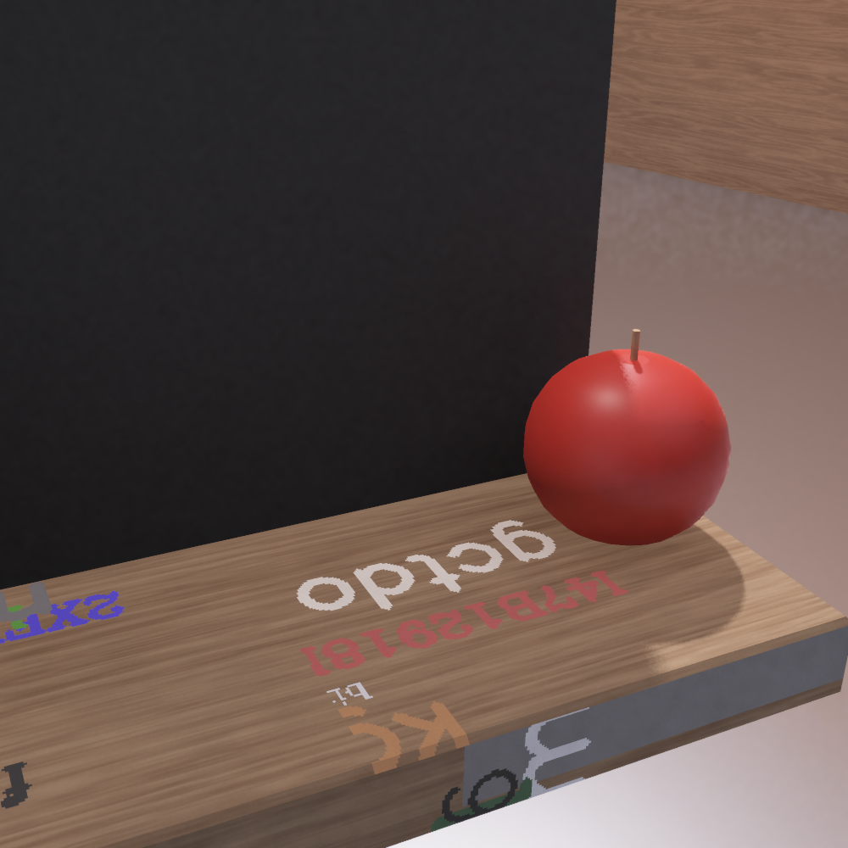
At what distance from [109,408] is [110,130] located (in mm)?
85

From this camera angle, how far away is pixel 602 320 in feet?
8.03

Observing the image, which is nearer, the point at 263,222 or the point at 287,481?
the point at 263,222

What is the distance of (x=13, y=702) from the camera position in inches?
12.29

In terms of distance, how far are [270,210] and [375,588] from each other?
0.406ft

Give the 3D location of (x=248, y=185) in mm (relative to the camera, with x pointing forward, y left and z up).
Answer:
(349, 54, 73)

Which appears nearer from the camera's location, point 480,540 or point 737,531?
point 480,540

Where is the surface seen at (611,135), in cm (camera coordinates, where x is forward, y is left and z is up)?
(390.7, -64.2, 98.7)

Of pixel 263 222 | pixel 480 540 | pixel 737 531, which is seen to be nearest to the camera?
pixel 263 222

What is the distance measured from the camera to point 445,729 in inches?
11.98

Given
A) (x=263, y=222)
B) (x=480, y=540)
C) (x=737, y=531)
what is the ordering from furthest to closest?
(x=737, y=531), (x=480, y=540), (x=263, y=222)

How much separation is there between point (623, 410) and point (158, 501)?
0.505ft

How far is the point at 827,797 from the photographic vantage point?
1142 mm

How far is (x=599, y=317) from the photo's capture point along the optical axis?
8.082ft

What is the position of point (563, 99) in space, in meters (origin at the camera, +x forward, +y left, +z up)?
(0.386, -0.047, 0.110)

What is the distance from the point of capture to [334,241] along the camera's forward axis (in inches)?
14.51

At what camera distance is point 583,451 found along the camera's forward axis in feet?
1.19

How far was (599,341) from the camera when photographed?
2.33 metres

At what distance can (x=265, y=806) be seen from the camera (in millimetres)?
280

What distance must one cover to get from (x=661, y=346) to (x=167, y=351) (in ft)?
6.67

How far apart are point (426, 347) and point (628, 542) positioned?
3.80 inches

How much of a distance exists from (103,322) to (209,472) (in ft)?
0.21

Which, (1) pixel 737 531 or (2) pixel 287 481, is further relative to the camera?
(1) pixel 737 531
